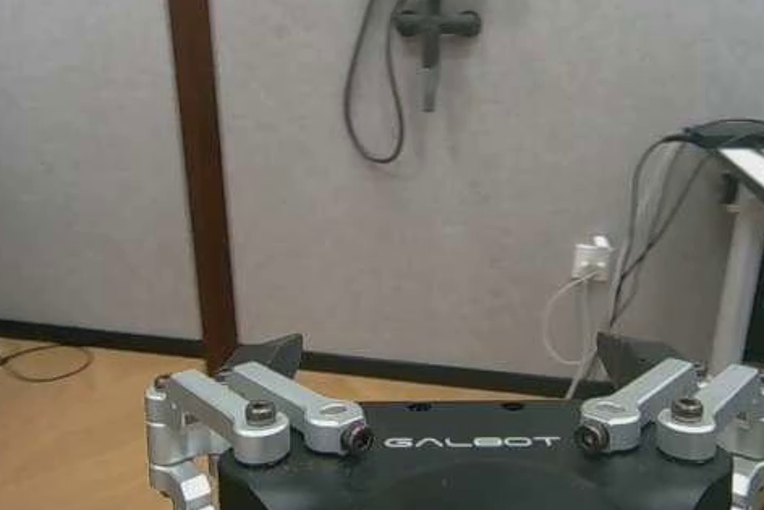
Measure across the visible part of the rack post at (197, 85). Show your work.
True size: about 4.3 cm
Edges: (176, 88), (215, 84)
Apparent size = sqrt((215 - 176)^2 + (88 - 84)^2) = 39 px
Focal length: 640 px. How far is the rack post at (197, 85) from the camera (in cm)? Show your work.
Depth = focal length * true size / apparent size = 640 * 4.3 / 39 = 70.6 cm
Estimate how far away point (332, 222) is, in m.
1.626
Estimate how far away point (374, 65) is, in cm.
149.0
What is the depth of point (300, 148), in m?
1.580
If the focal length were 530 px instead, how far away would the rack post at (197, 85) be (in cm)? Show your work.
Depth = focal length * true size / apparent size = 530 * 4.3 / 39 = 58.4 cm
